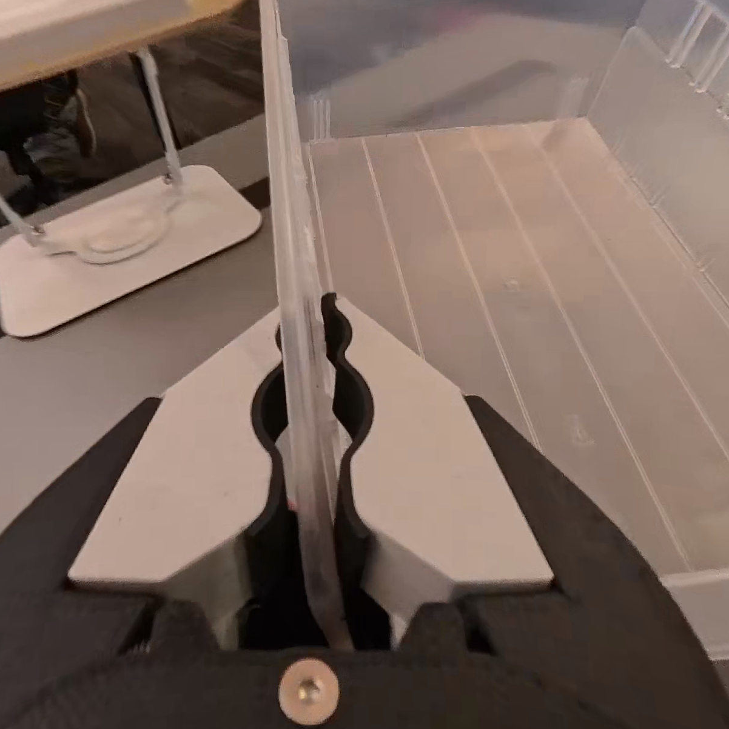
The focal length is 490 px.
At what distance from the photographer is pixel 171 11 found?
11.80 inches

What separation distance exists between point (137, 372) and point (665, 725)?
323 millimetres

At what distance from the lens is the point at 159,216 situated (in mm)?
426

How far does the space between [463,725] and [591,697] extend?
1.6 centimetres

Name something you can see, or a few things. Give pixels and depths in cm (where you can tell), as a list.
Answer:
- empty clear plastic bin (612, 276)
- white stand (120, 249): 39.8 cm

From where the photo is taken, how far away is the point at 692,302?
9.55 inches

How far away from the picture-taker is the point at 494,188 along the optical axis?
0.286 meters

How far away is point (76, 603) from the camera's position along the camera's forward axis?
0.058 metres

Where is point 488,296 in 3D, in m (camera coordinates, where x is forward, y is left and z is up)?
(0.246, -0.058, 0.034)

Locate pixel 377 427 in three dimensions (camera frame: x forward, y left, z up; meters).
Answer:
(0.088, -0.001, -0.011)

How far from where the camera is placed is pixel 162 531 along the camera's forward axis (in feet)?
0.221

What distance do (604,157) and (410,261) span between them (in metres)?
0.139

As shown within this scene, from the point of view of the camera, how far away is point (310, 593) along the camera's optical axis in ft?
0.336

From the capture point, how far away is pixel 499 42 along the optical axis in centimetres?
27.6

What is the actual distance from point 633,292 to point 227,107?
280.0 centimetres
